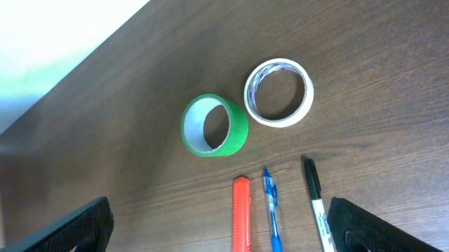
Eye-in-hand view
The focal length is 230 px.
Do you know how wide the green tape roll at [208, 101] is? Report lengths in mm. Number only. 99
camera to the green tape roll at [208, 101] distance pls
Report lengths in mm. Number only. 338
